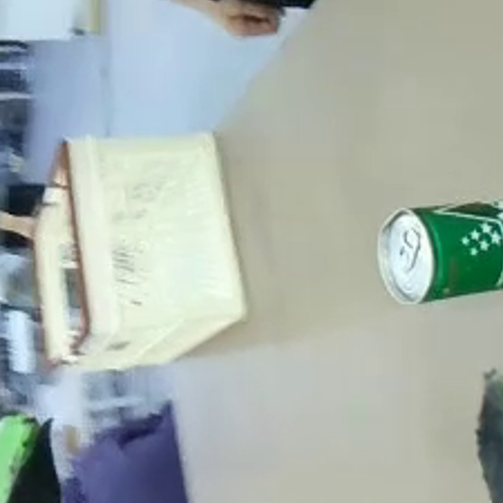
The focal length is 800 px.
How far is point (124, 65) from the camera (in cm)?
390.9
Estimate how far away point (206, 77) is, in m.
2.856
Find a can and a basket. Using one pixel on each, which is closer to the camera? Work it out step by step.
Can: pixel (490, 249), depth ~ 43.2 cm
Basket: pixel (155, 229), depth ~ 99.2 cm
Compare the depths: 43.2 < 99.2
Closer: can
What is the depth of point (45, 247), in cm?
127.3
